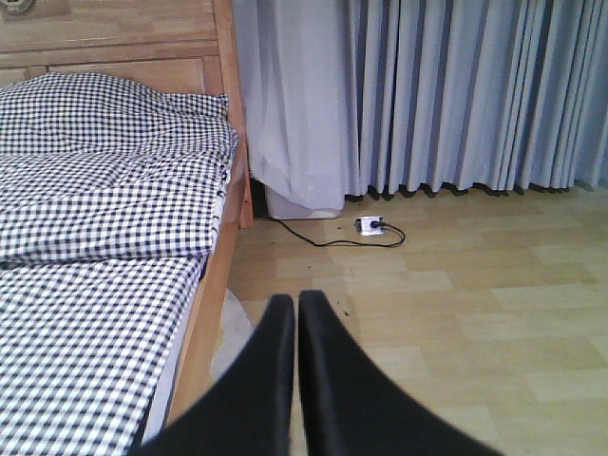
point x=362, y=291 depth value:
166 centimetres
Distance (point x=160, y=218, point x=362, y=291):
87 centimetres
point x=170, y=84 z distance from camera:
181 centimetres
